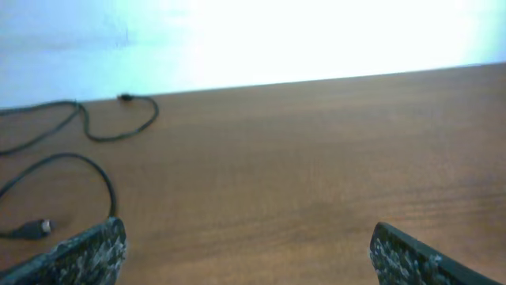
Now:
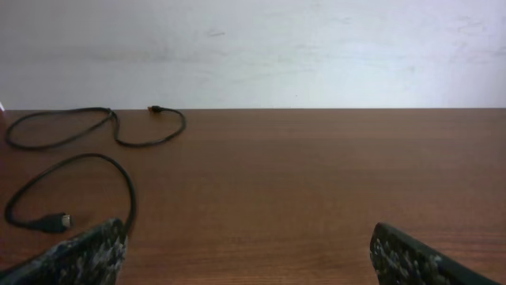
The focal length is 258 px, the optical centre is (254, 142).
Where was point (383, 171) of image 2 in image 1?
[354, 141]
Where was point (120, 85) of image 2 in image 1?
[83, 75]
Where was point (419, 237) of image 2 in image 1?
[385, 202]
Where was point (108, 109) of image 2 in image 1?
[74, 102]
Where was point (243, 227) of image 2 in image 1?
[223, 211]
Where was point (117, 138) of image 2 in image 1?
[88, 133]
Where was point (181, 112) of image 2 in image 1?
[153, 98]
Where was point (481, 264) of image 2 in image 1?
[436, 220]
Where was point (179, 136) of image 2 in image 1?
[152, 125]
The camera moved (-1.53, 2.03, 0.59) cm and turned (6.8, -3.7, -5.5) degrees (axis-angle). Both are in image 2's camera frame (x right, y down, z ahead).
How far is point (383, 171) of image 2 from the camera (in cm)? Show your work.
Match in image 1: (354, 141)
Lens distortion: small
With the camera's turn undone = (354, 141) rotated by (-6.8, 3.7, 5.5) degrees = (373, 183)
Disparity in y = 183 − 171 = 12 px
Pixels from centre = 183 − 142 = 41 px
Depth = (focal length × move down − pixels from centre × move ahead) ÷ disparity = (258 × 2.03 − 41 × 0.59) ÷ 12 = (523.74 − 24.19) ÷ 12 = 499.55 ÷ 12 = 41.6 cm
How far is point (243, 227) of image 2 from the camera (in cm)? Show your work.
Match in image 1: (223, 211)
Lens distortion: small
With the camera's turn undone = (223, 211) rotated by (-6.8, 3.7, 5.5) degrees = (231, 242)
Disparity in y = 242 − 227 = 15 px
Pixels from centre = 242 − 142 = 100 px
Depth = (focal length × move down − pixels from centre × move ahead) ÷ disparity = (258 × 2.03 − 100 × 0.59) ÷ 15 = (523.74 − 59) ÷ 15 = 464.74 ÷ 15 = 31.0 cm
